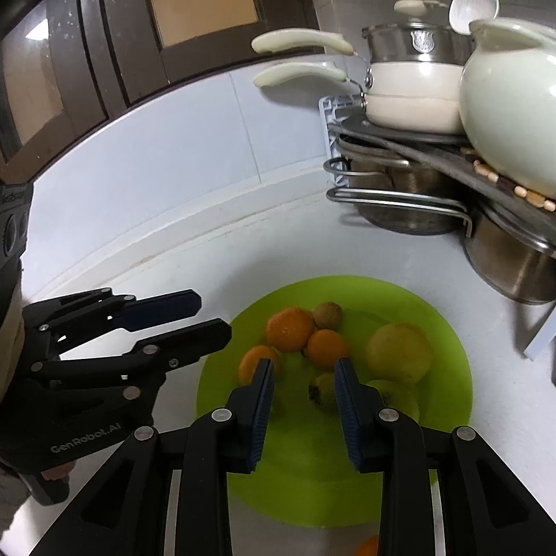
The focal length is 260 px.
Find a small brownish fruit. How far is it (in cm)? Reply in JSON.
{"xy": [328, 314], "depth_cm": 22.1}
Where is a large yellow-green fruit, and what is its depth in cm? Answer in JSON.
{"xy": [398, 353], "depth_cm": 16.3}
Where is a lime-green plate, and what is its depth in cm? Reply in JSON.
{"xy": [450, 333], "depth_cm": 19.1}
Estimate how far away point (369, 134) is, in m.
0.256
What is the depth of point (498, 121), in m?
0.109
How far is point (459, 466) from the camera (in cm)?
5.3
